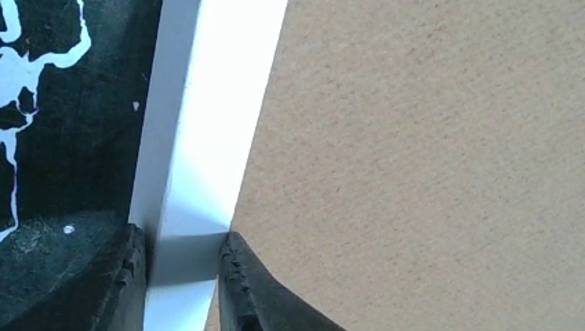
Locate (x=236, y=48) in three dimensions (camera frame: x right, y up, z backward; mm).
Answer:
(-11, 23, -116)

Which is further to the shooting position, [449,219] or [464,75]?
[449,219]

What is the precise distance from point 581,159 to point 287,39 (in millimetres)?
111

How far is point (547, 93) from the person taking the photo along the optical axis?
17.3cm

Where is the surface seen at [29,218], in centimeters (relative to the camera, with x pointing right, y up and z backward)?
(-6.8, -1.4, -14.5)

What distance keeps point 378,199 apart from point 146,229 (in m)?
0.06

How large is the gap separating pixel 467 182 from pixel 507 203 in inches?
0.81

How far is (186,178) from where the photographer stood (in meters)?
0.13

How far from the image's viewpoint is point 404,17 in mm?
140

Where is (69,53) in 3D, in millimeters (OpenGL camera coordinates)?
(-51, 26, -129)

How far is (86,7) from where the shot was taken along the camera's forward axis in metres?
0.13

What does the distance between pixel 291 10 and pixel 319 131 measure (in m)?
0.03

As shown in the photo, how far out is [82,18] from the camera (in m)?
0.13

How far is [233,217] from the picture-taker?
0.15m

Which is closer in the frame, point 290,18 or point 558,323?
point 290,18

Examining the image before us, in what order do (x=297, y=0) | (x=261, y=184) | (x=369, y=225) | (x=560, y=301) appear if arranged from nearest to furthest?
(x=297, y=0)
(x=261, y=184)
(x=369, y=225)
(x=560, y=301)

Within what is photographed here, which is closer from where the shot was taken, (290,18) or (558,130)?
(290,18)

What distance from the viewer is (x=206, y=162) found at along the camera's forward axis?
128 millimetres

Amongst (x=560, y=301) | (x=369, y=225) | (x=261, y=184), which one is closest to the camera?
(x=261, y=184)

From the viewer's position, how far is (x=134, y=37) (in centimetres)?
13.5

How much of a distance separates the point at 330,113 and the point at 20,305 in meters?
0.10

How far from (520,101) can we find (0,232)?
14.1cm

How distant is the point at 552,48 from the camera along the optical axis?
0.544ft
